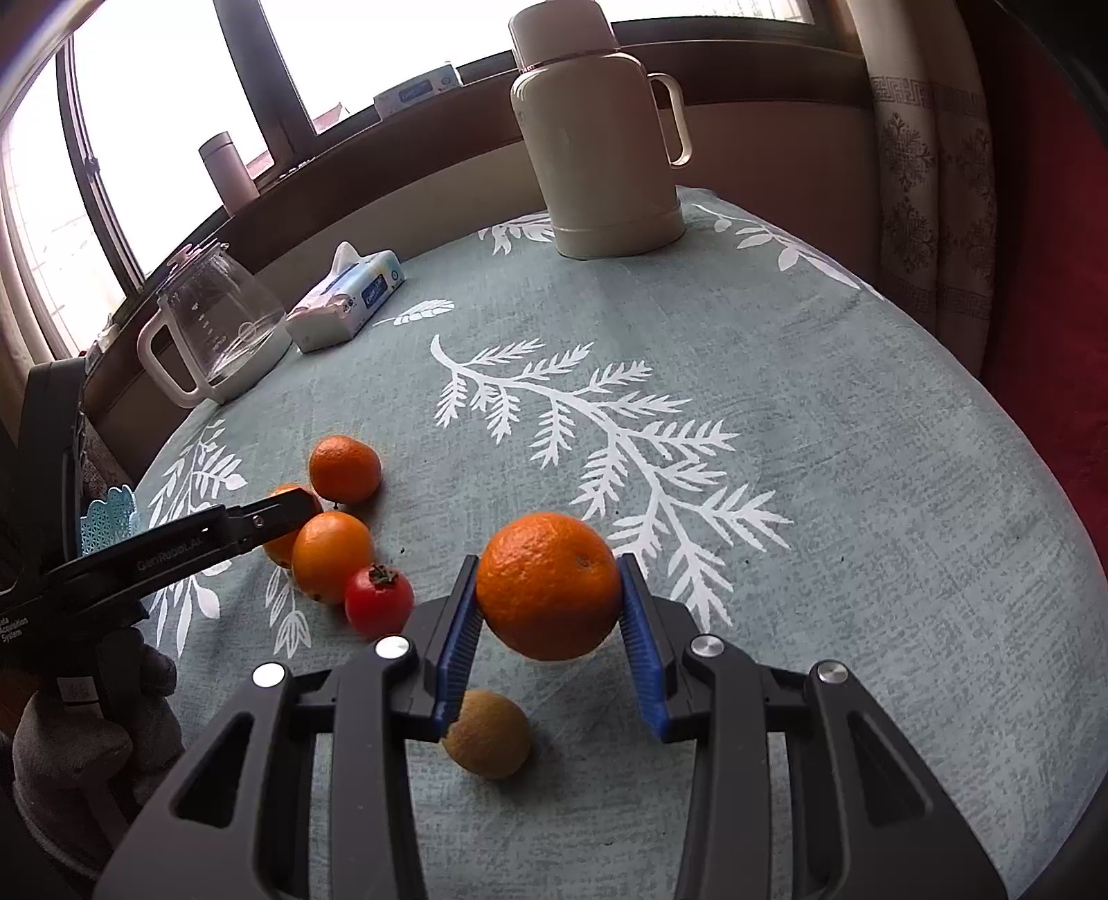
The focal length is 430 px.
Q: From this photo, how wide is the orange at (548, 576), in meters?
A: 0.035 m
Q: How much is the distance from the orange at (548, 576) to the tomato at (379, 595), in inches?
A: 3.1 in
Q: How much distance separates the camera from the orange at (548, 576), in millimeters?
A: 95 mm
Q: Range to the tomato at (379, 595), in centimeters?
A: 14.0 cm
